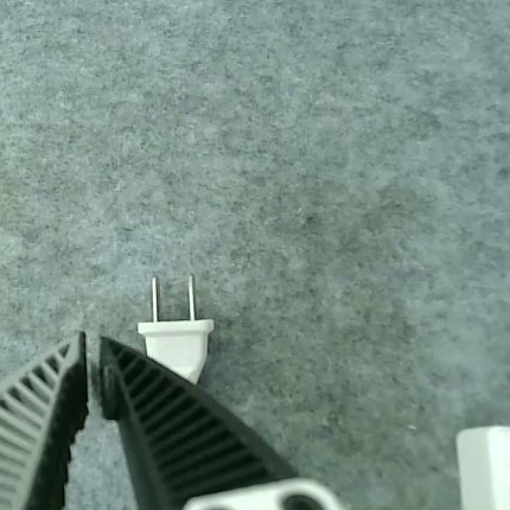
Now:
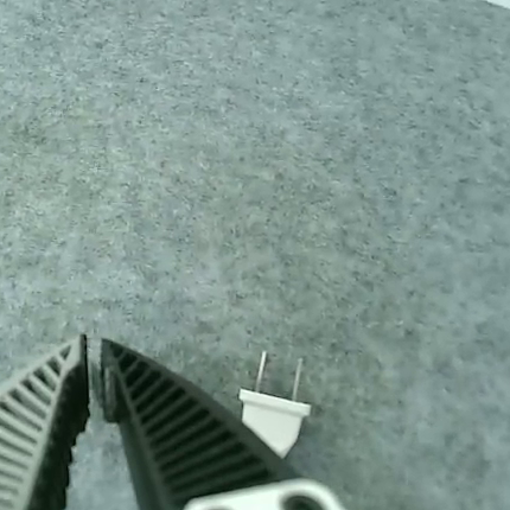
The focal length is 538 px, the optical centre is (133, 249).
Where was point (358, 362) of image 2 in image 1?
[262, 262]
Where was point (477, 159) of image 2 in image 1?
[353, 17]
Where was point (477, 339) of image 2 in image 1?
[382, 205]
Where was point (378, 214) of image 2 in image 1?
[258, 104]
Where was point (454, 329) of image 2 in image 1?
[357, 201]
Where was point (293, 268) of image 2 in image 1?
[178, 185]
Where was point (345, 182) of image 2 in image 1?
[218, 80]
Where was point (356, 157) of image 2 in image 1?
[224, 51]
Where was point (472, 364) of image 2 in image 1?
[381, 232]
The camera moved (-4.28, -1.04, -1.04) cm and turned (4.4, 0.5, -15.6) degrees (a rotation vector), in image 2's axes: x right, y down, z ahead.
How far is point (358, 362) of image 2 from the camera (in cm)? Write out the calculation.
Same point in image 1: (262, 262)
Lens distortion: small
With the camera's turn undone = (262, 262) rotated by (-4.4, -0.5, 15.6) degrees = (244, 337)
Disparity in x = 244 − 358 = -114 px
Pixels from centre = 244 − 133 = 111 px
Depth = (focal length × move right − pixels from centre × move ahead) / disparity = (538 × (-4.28) − 111 × (-1.04)) / (-114) = (-2302.64 − (-115.44)) / (-114) = -2187.2 / (-114) = 19.2 cm
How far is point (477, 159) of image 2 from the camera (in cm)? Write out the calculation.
Same point in image 1: (353, 17)
Lens distortion: small
With the camera's turn undone = (353, 17) rotated by (-4.4, -0.5, 15.6) degrees = (389, 129)
Disparity in x = 389 − 477 = -88 px
Pixels from centre = 389 − 133 = 256 px
Depth = (focal length × move right − pixels from centre × move ahead) / disparity = (538 × (-4.28) − 256 × (-1.04)) / (-88) = (-2302.64 − (-266.24)) / (-88) = -2036.4 / (-88) = 23.1 cm
